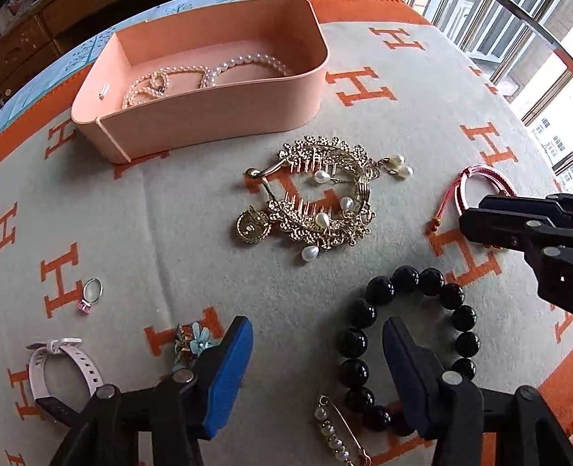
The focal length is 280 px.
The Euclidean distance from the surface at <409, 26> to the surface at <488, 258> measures 10.7 in.
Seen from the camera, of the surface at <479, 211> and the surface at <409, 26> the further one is the surface at <409, 26>.
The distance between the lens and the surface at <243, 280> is 5.7 in.
